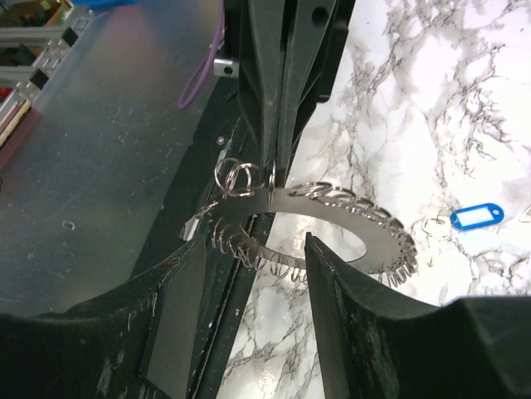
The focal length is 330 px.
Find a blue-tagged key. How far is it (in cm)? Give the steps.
Location: (482, 215)
Edge pixels: (451, 222), (502, 211)
Apparent size = √((502 − 451)² + (222 − 211)²) = 52 px
Physical size ≈ 4.9 cm
Depth = focal length × physical size / apparent size = 330 × 4.9 / 52 = 31.1 cm
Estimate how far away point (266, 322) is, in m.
0.329
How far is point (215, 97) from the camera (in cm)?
48.9
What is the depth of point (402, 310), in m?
0.068
